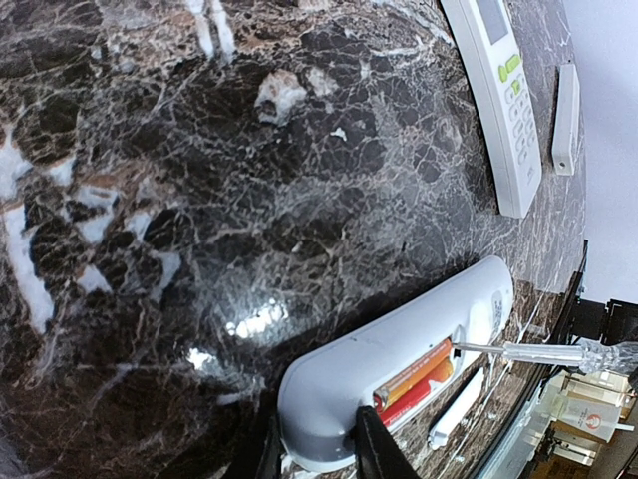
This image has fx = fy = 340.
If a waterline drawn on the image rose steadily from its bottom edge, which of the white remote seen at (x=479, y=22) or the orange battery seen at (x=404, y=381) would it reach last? the white remote
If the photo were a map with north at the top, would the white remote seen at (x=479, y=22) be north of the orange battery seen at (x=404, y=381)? yes
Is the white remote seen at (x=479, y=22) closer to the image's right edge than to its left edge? yes
